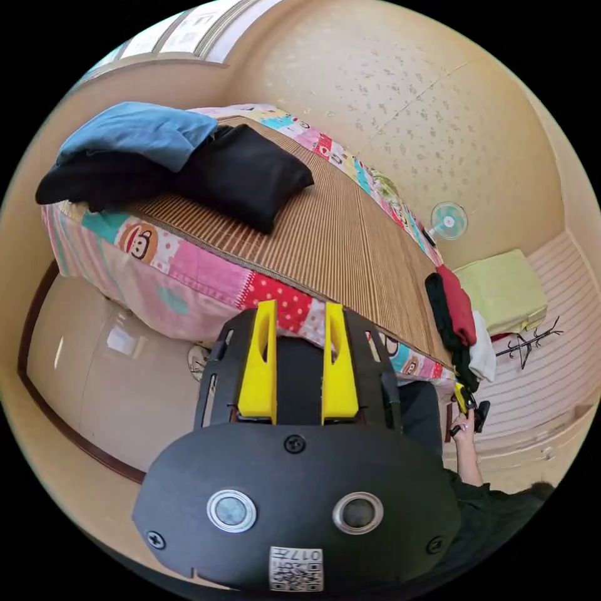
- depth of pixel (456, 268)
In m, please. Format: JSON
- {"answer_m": 1.700}
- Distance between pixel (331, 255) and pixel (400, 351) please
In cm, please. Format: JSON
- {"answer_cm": 31.8}
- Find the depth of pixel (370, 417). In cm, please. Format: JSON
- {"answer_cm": 5.8}
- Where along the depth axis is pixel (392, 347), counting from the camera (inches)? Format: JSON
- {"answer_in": 16.4}
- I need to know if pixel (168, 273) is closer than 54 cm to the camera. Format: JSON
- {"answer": true}
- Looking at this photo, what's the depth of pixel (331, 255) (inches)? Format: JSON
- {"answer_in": 15.3}
